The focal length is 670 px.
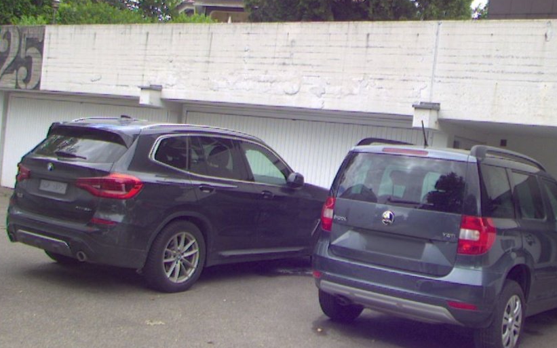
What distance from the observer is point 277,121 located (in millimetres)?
11542

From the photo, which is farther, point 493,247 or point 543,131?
point 543,131

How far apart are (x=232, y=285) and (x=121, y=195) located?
1.78m

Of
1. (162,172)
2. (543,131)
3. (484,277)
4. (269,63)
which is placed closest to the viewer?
(484,277)

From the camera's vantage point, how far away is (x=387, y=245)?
17.4ft

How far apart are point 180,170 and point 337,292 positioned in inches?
86.1

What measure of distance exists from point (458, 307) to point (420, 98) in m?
4.95

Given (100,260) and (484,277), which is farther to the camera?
(100,260)

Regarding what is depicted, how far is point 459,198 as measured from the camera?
16.4ft

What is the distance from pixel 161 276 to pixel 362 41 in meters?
5.08

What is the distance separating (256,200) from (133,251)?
1744mm

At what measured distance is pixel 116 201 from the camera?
6164 mm

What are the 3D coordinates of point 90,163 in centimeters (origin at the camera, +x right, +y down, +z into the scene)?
(-171, -9, 630)

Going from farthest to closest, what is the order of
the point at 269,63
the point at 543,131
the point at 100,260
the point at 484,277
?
the point at 269,63, the point at 543,131, the point at 100,260, the point at 484,277

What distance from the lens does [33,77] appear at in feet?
47.5

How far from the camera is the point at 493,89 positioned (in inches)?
344

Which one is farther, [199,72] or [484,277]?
[199,72]

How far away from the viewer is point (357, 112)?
32.6 feet

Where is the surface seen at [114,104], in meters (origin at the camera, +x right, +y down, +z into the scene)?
(-3.29, -1.36, 13.91)

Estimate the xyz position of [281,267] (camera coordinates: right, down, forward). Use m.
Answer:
(0.06, 1.22, 9.05)

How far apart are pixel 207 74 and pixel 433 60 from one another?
418cm

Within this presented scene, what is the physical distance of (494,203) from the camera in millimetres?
4973

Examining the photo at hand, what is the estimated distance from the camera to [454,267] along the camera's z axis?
493cm
